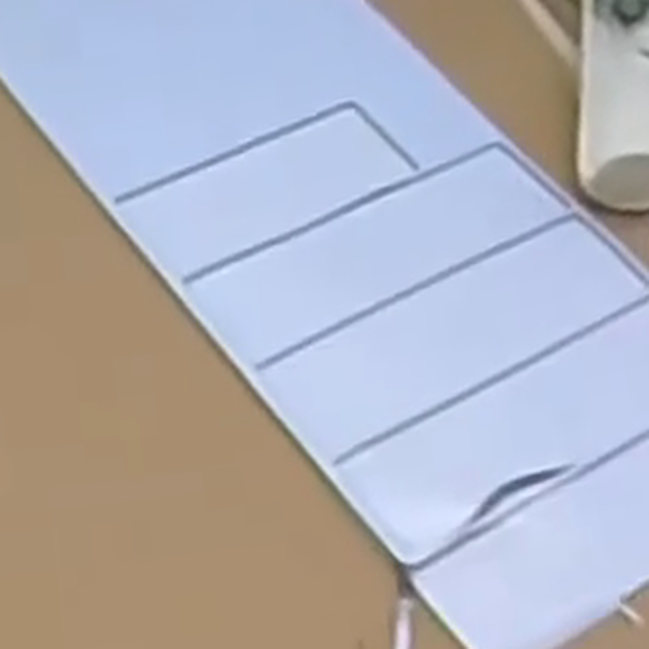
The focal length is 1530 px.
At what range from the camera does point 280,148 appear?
488mm

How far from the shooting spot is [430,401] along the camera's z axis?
1.418ft

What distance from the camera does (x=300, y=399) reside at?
16.68 inches

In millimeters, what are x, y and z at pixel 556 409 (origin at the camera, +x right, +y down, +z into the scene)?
(65, 24, 436)

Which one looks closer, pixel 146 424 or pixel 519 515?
pixel 519 515

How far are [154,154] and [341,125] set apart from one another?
6.1 cm

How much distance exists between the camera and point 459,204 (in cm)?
48.0

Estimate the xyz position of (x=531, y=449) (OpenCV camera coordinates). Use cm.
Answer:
(5.7, 3.5, 42.6)

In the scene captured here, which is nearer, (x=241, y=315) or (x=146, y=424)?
(x=241, y=315)

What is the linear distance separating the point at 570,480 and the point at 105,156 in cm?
17.1

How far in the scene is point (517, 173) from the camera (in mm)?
491

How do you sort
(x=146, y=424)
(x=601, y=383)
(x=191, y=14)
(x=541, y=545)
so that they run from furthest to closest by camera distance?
(x=146, y=424) > (x=191, y=14) > (x=601, y=383) > (x=541, y=545)

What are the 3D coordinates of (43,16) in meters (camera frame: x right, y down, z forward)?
(-0.092, -0.100, 0.510)

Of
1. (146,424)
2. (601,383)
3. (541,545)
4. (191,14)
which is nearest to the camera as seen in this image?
(541,545)

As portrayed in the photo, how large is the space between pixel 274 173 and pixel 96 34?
0.266ft

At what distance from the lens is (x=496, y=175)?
1.607ft

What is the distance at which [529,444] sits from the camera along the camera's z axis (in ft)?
1.402

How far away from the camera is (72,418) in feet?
1.910

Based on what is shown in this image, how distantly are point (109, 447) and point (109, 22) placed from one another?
0.162 metres

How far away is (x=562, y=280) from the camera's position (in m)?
0.467

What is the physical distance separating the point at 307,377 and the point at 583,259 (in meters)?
0.098

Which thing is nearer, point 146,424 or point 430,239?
point 430,239

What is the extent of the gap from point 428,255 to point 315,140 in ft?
0.180
